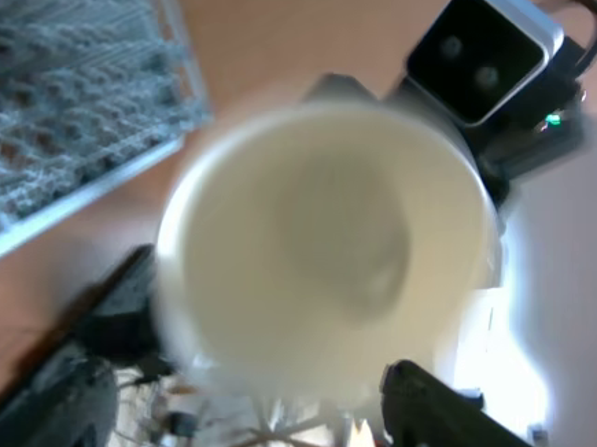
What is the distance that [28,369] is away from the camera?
43.3 cm

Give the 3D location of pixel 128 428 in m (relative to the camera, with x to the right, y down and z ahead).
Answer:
(-0.612, 0.738, 1.531)

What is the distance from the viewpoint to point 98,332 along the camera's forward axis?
0.474 m

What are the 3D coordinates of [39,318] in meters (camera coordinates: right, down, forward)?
(-0.284, 0.105, 0.457)

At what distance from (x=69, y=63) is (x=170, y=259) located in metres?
0.529

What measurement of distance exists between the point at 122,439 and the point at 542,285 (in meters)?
2.398

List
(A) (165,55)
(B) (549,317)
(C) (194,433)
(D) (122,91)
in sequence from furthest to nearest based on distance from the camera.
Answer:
(B) (549,317)
(C) (194,433)
(A) (165,55)
(D) (122,91)

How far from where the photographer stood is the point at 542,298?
9.070 ft

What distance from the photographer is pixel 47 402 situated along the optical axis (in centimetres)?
6.7

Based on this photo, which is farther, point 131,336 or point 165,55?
point 165,55

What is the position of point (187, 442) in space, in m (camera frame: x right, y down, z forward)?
(-0.479, 0.940, 1.857)

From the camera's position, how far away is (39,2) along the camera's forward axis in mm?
502

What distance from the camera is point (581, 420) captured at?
9.998 ft

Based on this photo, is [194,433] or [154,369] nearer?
[154,369]

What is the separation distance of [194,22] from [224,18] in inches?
2.45

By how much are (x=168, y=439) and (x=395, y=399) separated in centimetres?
192.7

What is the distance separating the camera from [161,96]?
2.339ft

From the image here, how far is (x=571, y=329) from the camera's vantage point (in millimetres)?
2807

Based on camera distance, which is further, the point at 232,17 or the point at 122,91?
the point at 232,17

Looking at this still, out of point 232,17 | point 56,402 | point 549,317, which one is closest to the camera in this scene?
point 56,402

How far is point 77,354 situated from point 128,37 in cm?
46.6

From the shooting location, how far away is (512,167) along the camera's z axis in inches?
11.19

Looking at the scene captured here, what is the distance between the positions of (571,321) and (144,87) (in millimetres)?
2908
